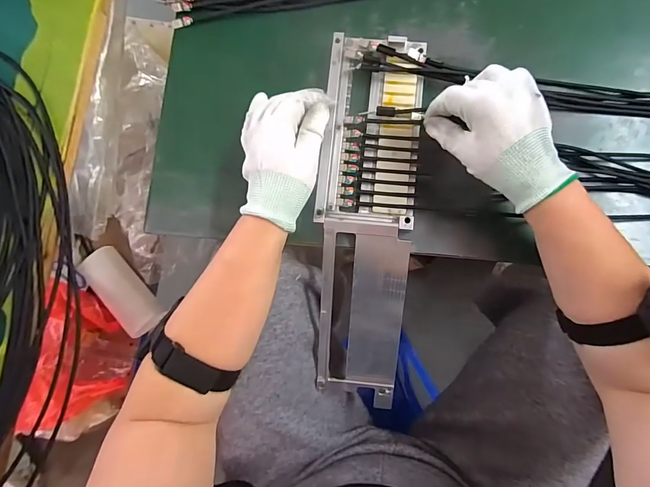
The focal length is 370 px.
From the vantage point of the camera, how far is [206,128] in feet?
1.28

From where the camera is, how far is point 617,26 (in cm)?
35.6

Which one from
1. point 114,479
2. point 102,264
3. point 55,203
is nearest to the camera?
point 114,479

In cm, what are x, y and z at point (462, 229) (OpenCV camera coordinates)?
(14.5, -1.5, 37.2)

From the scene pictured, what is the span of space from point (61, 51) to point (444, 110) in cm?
41.8

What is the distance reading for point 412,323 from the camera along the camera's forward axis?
1011mm

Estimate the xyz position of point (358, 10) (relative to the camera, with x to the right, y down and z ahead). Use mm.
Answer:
(38, -255, 399)

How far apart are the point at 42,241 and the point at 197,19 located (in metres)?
0.28

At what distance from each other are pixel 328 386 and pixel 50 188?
0.37 meters

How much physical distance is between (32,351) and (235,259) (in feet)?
0.80

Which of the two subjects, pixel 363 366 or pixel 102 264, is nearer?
pixel 363 366

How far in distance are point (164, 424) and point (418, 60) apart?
0.41 meters

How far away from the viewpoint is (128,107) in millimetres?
732

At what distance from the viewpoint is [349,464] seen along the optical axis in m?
0.42

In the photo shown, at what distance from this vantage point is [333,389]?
0.45 m

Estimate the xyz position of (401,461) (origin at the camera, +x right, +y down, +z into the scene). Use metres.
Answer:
(0.089, 0.250, 0.413)

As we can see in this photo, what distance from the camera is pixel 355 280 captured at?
382mm

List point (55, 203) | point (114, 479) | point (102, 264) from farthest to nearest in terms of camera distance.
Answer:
point (102, 264), point (55, 203), point (114, 479)

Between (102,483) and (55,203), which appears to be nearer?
(102,483)

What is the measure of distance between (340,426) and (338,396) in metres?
0.04

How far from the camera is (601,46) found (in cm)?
36.2

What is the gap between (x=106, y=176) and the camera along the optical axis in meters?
0.52

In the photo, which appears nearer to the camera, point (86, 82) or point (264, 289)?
point (264, 289)
